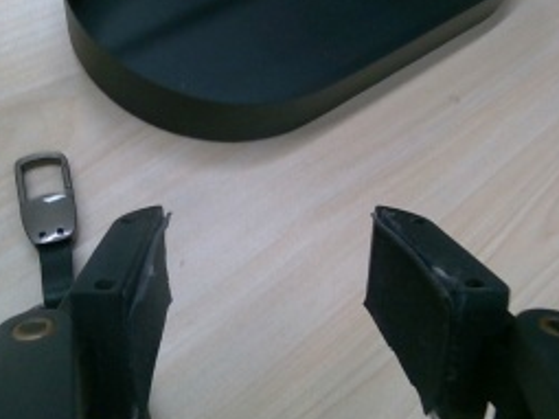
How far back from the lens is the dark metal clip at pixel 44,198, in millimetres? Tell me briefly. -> 178 mm.
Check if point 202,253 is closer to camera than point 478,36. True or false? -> true
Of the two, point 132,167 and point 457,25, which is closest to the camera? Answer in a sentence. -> The closer one is point 132,167.
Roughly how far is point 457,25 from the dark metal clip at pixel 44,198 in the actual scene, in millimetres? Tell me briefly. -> 227 mm or so.
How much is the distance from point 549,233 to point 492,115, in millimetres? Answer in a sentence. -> It's about 69 mm.
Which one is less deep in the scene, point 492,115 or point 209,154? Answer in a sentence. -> Point 209,154 is closer to the camera.
